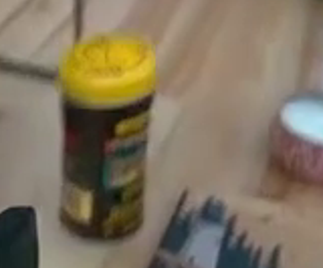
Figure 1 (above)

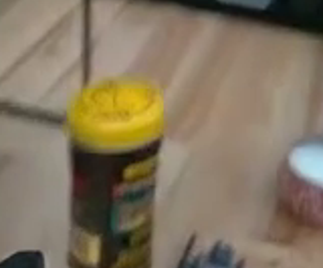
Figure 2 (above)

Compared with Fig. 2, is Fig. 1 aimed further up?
no
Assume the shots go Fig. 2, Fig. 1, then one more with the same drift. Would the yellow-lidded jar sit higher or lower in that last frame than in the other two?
higher
